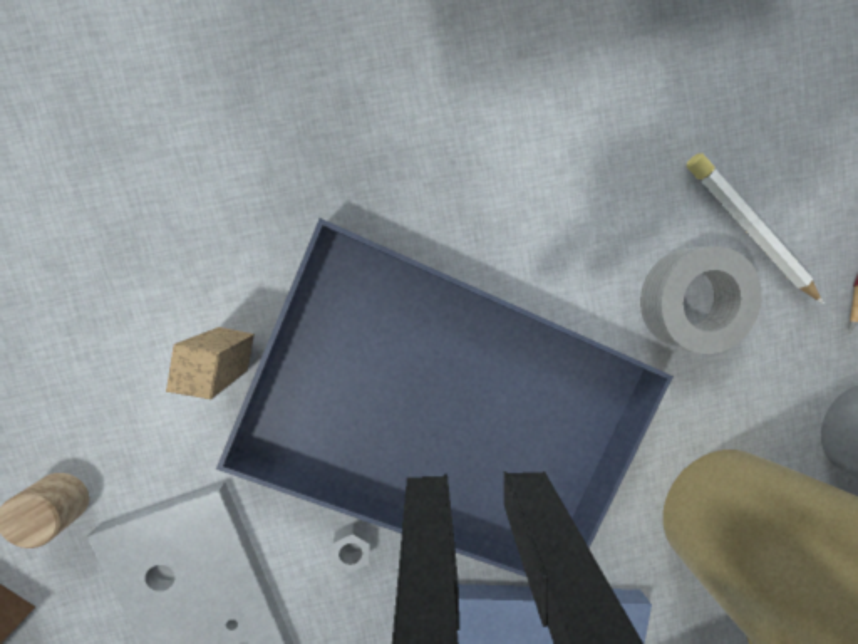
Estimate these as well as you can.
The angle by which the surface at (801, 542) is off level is 88°.
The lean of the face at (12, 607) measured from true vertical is 0°.
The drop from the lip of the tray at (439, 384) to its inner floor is 0.8 inches.
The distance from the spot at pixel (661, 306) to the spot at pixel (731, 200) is 2.7 inches.
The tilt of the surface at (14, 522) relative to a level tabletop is 0°.
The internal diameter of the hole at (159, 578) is 0.6 inches.
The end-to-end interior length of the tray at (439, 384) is 7.3 inches.
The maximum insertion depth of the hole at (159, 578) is 0.3 inches.
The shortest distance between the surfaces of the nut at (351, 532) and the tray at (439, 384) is 0.6 inches.
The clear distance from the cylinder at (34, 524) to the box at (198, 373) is 3.5 inches.
